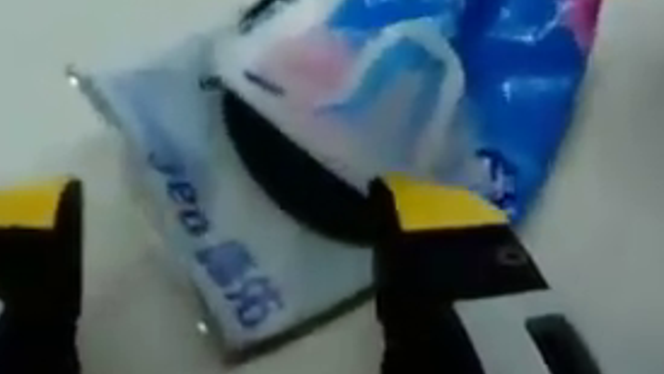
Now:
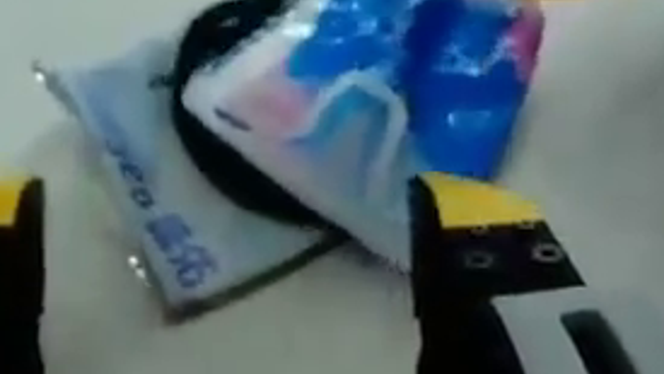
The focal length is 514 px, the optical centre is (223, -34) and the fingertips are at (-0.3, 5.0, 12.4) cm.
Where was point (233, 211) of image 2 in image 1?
[297, 232]
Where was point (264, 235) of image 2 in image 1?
[335, 261]
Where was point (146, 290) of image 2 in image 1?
[198, 328]
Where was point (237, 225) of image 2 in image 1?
[303, 250]
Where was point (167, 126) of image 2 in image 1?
[220, 133]
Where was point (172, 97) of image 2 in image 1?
[224, 100]
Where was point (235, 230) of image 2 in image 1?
[301, 256]
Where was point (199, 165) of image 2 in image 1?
[258, 179]
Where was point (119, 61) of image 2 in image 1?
[162, 60]
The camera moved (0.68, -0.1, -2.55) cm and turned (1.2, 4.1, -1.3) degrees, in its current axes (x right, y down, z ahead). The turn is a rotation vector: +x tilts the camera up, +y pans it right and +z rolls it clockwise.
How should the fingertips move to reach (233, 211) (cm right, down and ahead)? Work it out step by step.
Match in image 1: (297, 232)
Lens distortion: too large to triangulate
Depth by eye ≈ 16.2 cm
Right of the camera ≈ 0.3 cm
Down from the camera ≈ 8.4 cm
From the fingertips = (right, down, depth) - fingertips = (0.3, 8.4, 16.2) - (-0.3, 5.0, 12.4) = (0.6, 3.4, 3.8) cm
Between the fingers? no
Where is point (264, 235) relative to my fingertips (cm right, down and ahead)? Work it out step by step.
Match in image 1: (335, 261)
Lens distortion: too large to triangulate
Depth by eye ≈ 15.5 cm
Right of the camera ≈ 1.4 cm
Down from the camera ≈ 9.0 cm
From the fingertips = (right, down, depth) - fingertips = (1.4, 9.0, 15.5) - (-0.3, 5.0, 12.4) = (1.7, 4.0, 3.1) cm
Between the fingers? no
